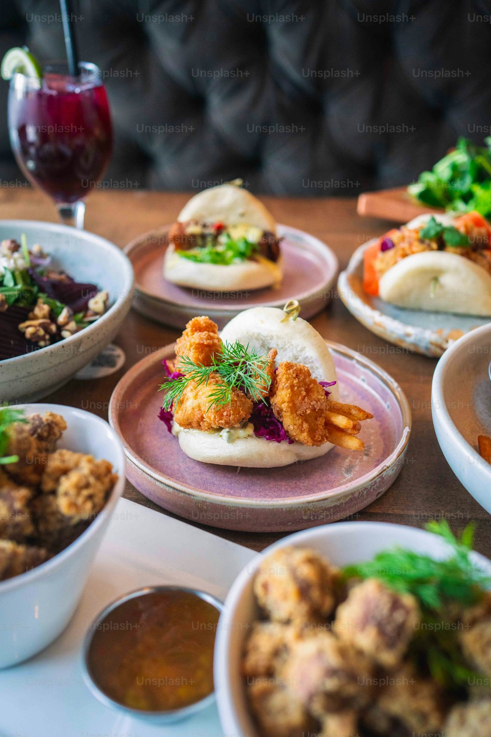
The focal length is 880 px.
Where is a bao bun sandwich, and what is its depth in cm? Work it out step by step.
Position in the image: (257, 393)
Endpoints: (169, 375), (371, 415)
Size in the image = sqrt((371 - 169)^2 + (415 - 375)^2) = 206 px
True size ≈ 13.4 cm
Distance = focal length * true size / size in the image = 880 * 13.4 / 206 = 57.2 cm
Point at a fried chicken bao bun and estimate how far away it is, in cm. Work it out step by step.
Position in the image: (287, 350)
Endpoints: (236, 465), (298, 318)
Size in the image = sqrt((298 - 236)^2 + (465 - 318)^2) = 160 px
True size ≈ 10.6 cm
Distance = focal length * true size / size in the image = 880 * 10.6 / 160 = 58.3 cm
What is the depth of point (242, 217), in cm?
84.2
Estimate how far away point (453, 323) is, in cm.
74.9
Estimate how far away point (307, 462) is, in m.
0.583
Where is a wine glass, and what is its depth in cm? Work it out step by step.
Position in the image: (61, 134)
Endpoints: (54, 63), (73, 224)
Size in the image = sqrt((73 - 54)^2 + (224 - 63)^2) = 162 px
True size ≈ 14.0 cm
Distance = focal length * true size / size in the image = 880 * 14.0 / 162 = 76.0 cm
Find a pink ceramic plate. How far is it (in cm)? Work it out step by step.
Position in the image: (263, 487)
Endpoints: (126, 458), (402, 456)
Size in the image = sqrt((402 - 126)^2 + (458 - 456)^2) = 276 px
True size ≈ 17.9 cm
Distance = focal length * true size / size in the image = 880 * 17.9 / 276 = 57.1 cm
